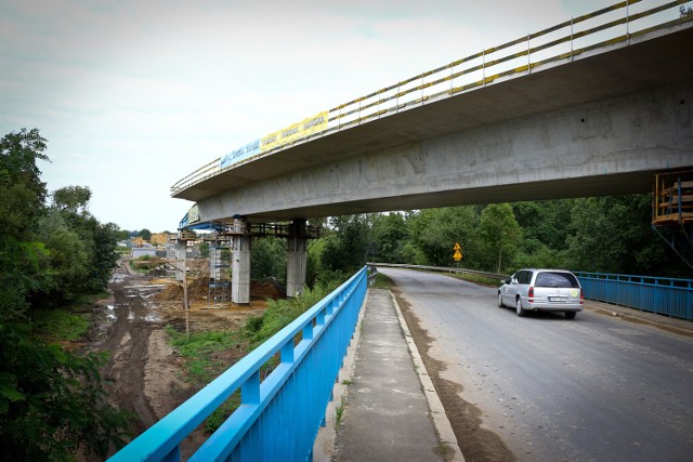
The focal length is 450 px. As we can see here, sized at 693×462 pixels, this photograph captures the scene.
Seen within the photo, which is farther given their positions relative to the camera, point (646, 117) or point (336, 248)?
point (336, 248)

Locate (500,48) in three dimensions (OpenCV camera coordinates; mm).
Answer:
(4536, -5379, 13336)

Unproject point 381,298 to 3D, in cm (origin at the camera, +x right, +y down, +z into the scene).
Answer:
(159, 304, 2053)

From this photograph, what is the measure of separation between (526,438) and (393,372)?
2599 mm

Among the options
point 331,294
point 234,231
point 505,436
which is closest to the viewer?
point 505,436

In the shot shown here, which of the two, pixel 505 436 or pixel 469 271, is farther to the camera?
pixel 469 271

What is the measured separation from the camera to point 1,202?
1766 centimetres

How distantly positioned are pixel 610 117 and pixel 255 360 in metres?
13.9

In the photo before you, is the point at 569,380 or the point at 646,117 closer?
the point at 569,380

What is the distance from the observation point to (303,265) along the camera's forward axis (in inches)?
1423

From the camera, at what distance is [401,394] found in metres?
6.19

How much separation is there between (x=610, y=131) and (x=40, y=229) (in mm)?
32777

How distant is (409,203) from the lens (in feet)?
73.7

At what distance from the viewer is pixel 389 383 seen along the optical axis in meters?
6.70

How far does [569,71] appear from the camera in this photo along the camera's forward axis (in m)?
12.0

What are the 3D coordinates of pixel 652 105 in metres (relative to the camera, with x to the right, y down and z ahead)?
(8.23, -3.38, 12.21)

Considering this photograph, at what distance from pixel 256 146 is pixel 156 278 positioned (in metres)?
55.8

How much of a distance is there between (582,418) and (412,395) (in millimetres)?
2112

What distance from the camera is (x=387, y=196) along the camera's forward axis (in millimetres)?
19250

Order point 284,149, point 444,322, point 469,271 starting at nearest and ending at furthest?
point 444,322 < point 284,149 < point 469,271

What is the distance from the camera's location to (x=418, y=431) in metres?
4.87

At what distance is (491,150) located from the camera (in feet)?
51.5

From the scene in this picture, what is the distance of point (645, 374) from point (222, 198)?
1223 inches
